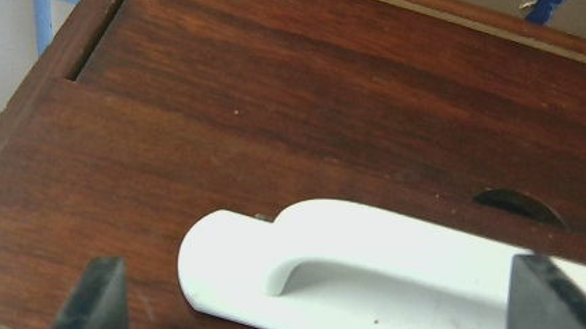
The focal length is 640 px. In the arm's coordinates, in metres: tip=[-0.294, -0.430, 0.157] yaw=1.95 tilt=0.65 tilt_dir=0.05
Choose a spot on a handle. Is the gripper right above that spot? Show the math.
Handle: at (370, 288)
Where the gripper would land: (316, 257)
Offset right in the picture ≈ 0.014 m
Offset up in the picture ≈ -0.006 m
Picture right, in the arm's axes = (cos(yaw), sin(yaw)) = (cos(1.95), sin(1.95)) = (-0.370, 0.929)
Picture up, in the arm's axes = (-sin(yaw), cos(yaw)) = (-0.929, -0.370)
Move = offset right × picture right + offset up × picture up = 0.014 × (-0.370, 0.929) + (-0.006) × (-0.929, -0.370) = (0.000, 0.015) m
Target = tip + move = (-0.294, -0.430) + (0.000, 0.015) = (-0.294, -0.415) m
Length of the move = √(0.000² + 0.015²) = 0.015 m
Lined up (within 0.02 m)? 0.015 < 0.02, so yes
